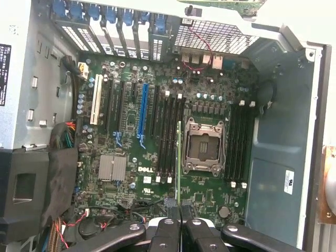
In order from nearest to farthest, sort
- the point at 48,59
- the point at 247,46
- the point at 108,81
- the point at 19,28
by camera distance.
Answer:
1. the point at 19,28
2. the point at 48,59
3. the point at 247,46
4. the point at 108,81

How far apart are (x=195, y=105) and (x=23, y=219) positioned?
0.953 ft

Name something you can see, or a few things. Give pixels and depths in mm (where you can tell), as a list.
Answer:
- ram (179, 157)
- CPU socket (204, 146): 375 mm

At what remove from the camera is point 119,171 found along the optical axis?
0.36 m

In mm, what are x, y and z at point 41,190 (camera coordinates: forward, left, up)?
(239, 148, -72)

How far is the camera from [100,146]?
36.3 centimetres

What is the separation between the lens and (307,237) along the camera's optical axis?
9.21 inches

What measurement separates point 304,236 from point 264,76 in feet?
0.81

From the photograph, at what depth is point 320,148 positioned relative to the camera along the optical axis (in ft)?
0.78

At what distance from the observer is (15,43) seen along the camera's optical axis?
21.5cm

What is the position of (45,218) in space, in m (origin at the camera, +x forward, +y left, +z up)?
(0.254, 0.151, -0.112)

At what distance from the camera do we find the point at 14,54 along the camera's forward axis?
0.704 ft

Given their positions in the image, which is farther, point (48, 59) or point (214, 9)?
point (48, 59)

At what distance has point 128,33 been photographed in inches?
10.85

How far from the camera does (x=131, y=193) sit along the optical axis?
367 mm

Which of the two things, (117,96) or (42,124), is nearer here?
(42,124)

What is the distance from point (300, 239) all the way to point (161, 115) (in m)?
0.26

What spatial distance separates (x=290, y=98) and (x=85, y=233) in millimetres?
393
